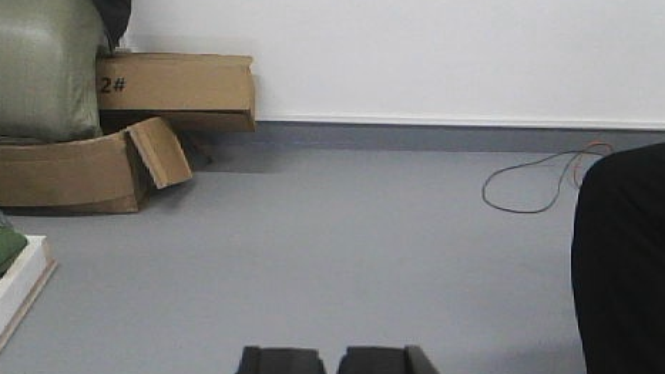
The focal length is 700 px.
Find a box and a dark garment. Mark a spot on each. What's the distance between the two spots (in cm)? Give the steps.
Box: pixel (197, 91), depth ≈ 221.6 cm
Dark garment: pixel (660, 205), depth ≈ 116.6 cm
Gap across the image ≈ 102.7 cm
Depth gap = 221.6 − 116.6 = 105.0 cm
Straight-line distance = √(gap across the image² + depth gap²) = √(102.7² + 105.0²) = 146.9 cm
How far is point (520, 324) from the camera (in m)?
1.668
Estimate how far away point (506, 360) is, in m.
1.549
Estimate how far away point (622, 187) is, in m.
1.192
